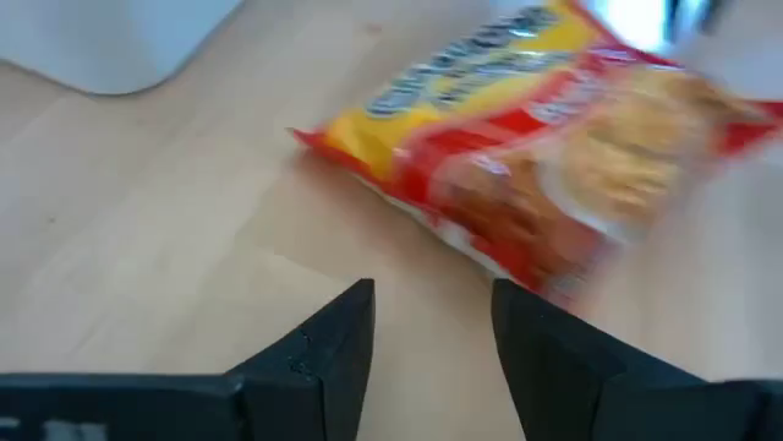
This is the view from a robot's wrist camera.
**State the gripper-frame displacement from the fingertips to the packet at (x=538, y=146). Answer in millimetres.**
right 36, up 35 and forward 33

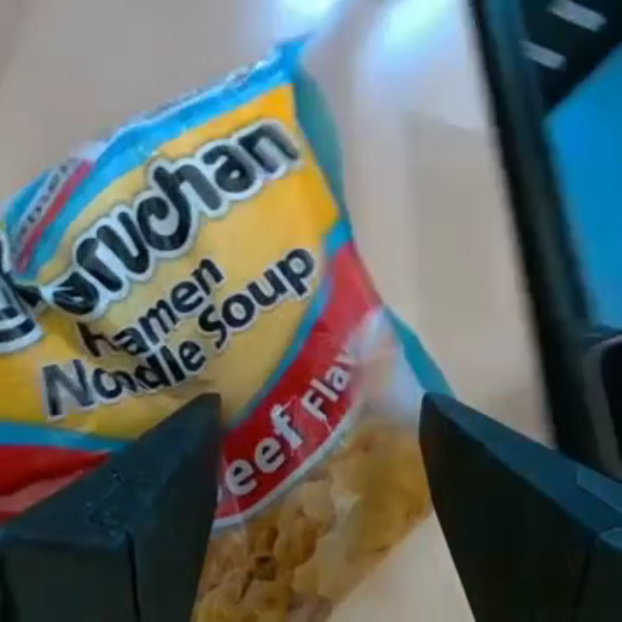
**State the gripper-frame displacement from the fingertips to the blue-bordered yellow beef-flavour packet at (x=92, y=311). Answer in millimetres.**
left 43, up 20 and forward 2

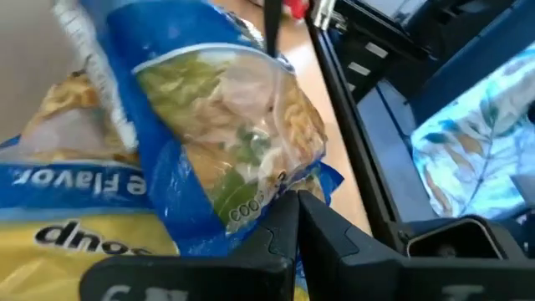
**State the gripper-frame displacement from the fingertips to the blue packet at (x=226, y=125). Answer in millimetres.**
left 26, up 31 and forward 1

